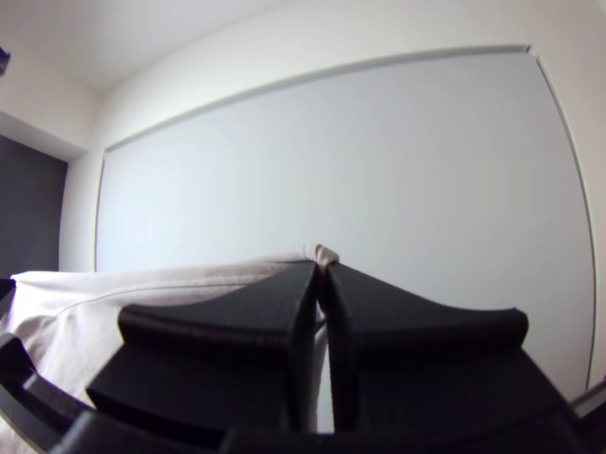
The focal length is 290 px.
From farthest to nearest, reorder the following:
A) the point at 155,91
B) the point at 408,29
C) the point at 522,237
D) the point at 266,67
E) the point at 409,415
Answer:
the point at 155,91 → the point at 266,67 → the point at 408,29 → the point at 522,237 → the point at 409,415

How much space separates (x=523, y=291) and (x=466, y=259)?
0.178 m

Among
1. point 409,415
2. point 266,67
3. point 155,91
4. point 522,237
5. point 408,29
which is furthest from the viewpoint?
point 155,91

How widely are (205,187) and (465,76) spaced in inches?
32.20

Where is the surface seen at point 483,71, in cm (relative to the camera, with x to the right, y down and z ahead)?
(48.0, -40.5, 57.6)

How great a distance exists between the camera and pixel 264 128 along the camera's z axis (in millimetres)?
793

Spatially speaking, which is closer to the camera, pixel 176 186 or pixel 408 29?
pixel 408 29

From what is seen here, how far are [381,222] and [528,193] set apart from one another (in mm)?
375

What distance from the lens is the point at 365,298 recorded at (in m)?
0.063

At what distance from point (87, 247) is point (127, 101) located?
0.723 m

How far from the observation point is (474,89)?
58.6 centimetres

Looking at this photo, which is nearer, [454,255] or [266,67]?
[454,255]

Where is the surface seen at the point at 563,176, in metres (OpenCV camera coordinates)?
(0.644, -0.103, 0.492)

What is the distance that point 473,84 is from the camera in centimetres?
58.7

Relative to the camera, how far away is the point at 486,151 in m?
0.572

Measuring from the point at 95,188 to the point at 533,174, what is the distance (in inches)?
65.49

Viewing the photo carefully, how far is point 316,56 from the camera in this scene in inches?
29.69

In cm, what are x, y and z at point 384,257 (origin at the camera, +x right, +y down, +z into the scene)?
(18.6, 7.4, 65.0)

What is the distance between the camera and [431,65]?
24.84 inches

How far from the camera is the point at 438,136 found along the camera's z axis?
2.028 feet

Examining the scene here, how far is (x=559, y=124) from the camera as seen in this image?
0.494 m

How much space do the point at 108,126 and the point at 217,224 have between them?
92.0 cm

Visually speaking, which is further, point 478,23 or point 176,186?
point 176,186
